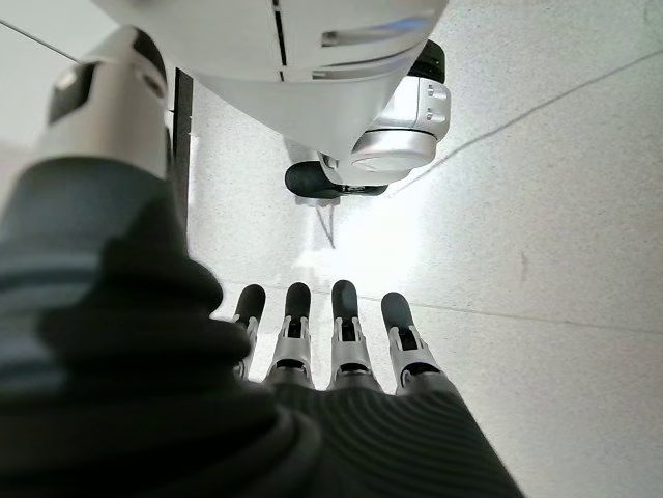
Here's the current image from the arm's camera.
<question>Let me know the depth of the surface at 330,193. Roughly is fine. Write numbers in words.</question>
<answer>fifty-five centimetres</answer>
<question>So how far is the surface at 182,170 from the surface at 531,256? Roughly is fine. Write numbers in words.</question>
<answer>sixty-one centimetres</answer>
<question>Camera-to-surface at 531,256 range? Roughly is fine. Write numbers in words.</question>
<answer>fifty-four centimetres</answer>
